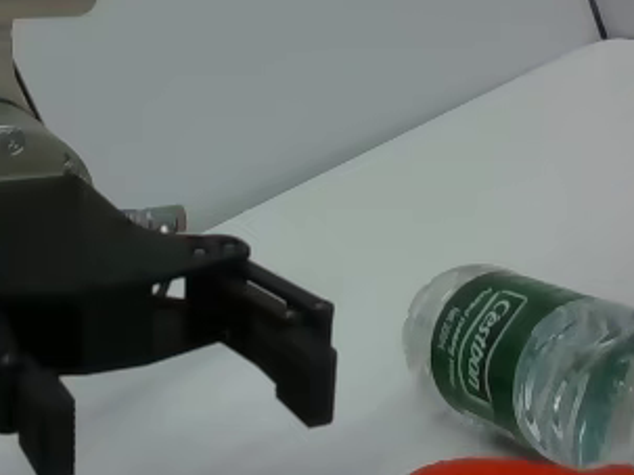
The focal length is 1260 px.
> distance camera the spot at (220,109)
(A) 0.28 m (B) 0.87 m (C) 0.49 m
(B) 0.87 m
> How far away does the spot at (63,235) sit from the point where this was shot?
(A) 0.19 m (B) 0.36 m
(B) 0.36 m
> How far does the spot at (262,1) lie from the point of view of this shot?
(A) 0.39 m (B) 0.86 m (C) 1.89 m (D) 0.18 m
(B) 0.86 m
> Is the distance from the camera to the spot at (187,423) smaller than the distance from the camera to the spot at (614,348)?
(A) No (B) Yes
(A) No
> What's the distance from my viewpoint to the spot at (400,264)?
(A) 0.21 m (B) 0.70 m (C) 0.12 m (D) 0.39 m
(B) 0.70 m
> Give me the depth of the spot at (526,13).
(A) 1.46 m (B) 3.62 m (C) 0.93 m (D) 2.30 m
(C) 0.93 m
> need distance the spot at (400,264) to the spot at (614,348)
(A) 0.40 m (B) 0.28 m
(B) 0.28 m
